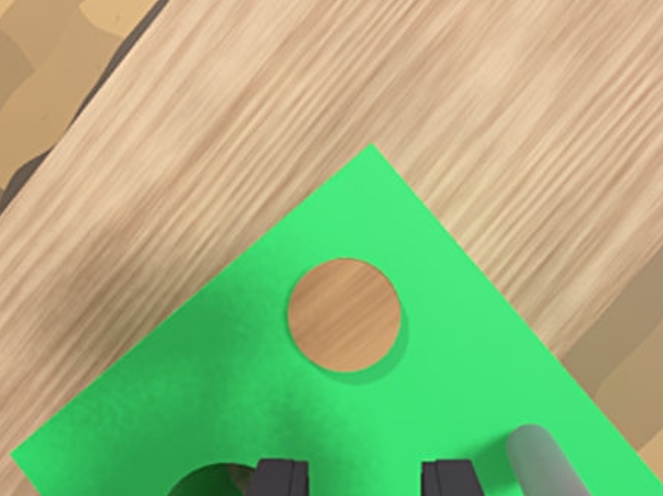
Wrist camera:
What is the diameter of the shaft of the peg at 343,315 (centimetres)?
3.3
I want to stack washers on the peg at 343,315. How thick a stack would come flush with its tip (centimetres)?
0.6
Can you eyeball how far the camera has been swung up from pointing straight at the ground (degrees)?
8
